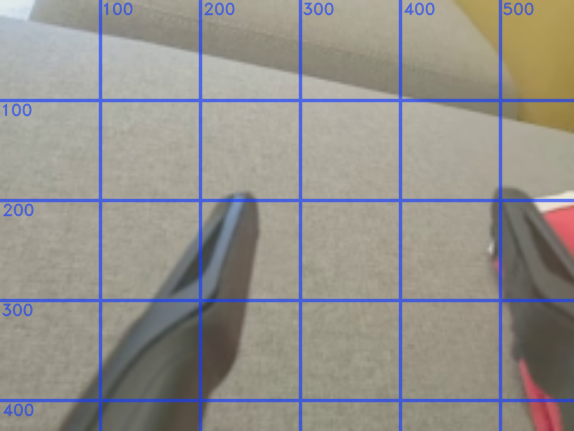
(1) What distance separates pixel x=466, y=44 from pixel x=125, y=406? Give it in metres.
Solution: ~0.734 m
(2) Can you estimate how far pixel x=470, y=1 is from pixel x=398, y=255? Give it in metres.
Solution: ~0.760 m
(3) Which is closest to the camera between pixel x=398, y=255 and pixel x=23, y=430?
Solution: pixel x=23, y=430
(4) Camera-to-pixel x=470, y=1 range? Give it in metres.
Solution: ~0.917 m
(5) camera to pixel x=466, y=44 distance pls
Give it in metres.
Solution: ~0.719 m
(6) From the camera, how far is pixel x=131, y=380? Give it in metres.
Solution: ~0.072 m
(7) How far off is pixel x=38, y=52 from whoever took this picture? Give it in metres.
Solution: ~0.380 m
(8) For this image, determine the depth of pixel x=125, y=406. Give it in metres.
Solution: ~0.070 m
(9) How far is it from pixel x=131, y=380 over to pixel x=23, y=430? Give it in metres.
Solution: ~0.150 m
